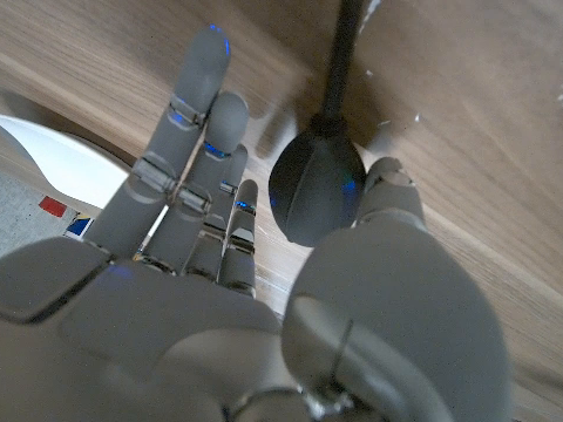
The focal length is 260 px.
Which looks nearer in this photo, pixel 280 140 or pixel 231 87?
pixel 231 87

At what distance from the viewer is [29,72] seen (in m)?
0.189

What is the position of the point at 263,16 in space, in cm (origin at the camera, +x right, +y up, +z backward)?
(-0.8, 7.5, -11.1)

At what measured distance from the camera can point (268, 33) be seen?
0.116 m

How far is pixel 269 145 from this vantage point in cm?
17.6

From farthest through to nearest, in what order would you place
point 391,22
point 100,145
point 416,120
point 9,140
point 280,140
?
point 9,140 > point 100,145 > point 280,140 > point 416,120 > point 391,22

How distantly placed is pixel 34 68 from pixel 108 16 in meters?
0.116

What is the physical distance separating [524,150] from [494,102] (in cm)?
2.9

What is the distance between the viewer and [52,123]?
0.249 m

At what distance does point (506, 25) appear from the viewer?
9.6 centimetres

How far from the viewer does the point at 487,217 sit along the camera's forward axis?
0.171 m

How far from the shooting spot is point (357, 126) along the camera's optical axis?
0.143 m

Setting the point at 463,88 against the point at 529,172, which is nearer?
the point at 463,88

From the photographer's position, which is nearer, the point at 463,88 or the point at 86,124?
the point at 463,88

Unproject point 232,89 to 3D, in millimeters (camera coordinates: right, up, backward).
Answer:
(-28, 63, -146)

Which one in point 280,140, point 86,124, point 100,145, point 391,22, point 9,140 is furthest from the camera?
point 9,140

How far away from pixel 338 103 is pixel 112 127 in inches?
7.91

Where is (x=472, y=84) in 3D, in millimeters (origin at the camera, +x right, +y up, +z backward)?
(72, 45, -113)

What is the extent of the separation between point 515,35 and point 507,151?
0.167 ft

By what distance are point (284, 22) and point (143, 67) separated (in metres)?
0.095

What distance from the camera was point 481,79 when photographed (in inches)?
4.34

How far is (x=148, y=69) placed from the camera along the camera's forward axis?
152 millimetres

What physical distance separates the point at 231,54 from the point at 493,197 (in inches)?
6.05
